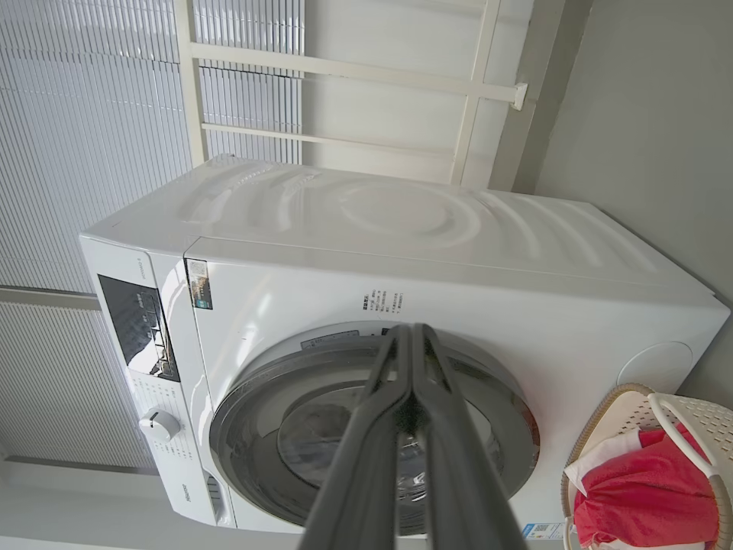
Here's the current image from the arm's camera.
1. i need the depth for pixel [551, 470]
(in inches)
Around 23.3 inches.
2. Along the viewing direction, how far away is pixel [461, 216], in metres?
Around 0.727 metres.
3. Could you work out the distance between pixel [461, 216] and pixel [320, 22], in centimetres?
Around 71.1 centimetres.
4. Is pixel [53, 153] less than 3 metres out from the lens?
Yes.
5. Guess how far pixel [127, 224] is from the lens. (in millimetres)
Around 545 millimetres.
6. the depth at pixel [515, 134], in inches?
Around 48.9 inches.
